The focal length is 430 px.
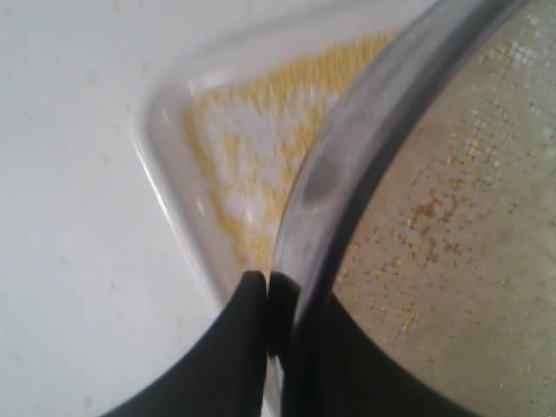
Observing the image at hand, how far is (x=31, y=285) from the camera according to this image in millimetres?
189

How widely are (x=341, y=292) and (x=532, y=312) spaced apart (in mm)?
68

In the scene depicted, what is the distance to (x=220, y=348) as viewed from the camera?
7.8cm

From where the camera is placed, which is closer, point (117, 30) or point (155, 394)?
point (155, 394)

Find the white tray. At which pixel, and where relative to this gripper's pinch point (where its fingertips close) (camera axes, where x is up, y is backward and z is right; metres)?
(165, 165), offset (0.042, -0.066, -0.050)

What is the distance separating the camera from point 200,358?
7.5 cm

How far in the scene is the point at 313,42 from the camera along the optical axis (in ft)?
0.619

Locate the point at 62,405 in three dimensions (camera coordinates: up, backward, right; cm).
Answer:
(-10.2, -20.4, -10.1)

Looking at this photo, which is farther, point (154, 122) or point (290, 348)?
point (154, 122)

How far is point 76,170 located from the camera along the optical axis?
0.182 metres

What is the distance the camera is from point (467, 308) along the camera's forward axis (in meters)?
0.137

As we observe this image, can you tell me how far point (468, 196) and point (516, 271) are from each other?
33 millimetres

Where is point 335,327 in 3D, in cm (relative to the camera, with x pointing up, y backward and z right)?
(-2.8, -8.6, 1.2)

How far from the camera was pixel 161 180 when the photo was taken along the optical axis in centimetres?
18.7

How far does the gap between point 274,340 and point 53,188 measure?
0.130 meters

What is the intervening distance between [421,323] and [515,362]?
43 mm

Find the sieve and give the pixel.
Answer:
[347, 148]

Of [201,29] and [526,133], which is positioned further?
[201,29]

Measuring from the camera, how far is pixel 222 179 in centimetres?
19.3
